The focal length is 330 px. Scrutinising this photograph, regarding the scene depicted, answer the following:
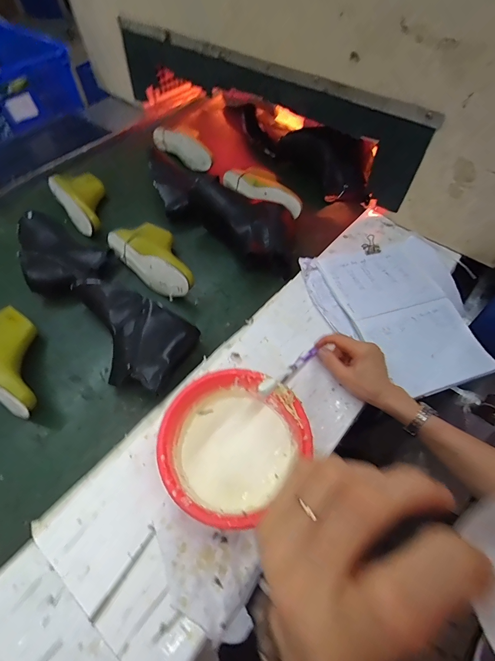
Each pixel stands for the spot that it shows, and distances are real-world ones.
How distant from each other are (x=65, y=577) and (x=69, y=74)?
132.5 centimetres

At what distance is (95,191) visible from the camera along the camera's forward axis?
83.7 cm

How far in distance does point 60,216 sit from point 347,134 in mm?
697

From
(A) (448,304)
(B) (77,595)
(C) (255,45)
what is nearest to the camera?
(B) (77,595)

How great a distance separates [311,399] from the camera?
0.526 meters

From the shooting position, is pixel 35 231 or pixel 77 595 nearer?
pixel 77 595

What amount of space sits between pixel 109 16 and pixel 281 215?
80.3 cm

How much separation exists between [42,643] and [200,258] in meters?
0.645

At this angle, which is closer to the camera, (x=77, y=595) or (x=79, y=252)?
(x=77, y=595)

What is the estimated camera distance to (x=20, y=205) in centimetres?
82.0

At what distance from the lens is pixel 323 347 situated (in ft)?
1.833

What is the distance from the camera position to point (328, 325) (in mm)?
595

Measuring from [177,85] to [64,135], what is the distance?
402 millimetres

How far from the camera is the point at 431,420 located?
46.3 centimetres

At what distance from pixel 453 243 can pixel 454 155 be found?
0.173m

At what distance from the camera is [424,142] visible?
25.47 inches

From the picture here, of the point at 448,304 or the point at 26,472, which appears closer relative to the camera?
the point at 26,472

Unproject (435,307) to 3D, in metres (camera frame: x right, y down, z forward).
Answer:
(0.352, -0.043, 0.623)

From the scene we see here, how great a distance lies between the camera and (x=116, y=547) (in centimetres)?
41.8

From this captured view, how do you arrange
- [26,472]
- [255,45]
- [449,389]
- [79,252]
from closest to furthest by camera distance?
[26,472]
[449,389]
[79,252]
[255,45]

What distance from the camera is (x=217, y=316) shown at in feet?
2.162

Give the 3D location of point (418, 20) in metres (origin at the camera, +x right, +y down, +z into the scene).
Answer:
(0.255, -0.462, 0.497)

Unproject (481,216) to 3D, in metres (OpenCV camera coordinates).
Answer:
(0.450, -0.219, 0.642)
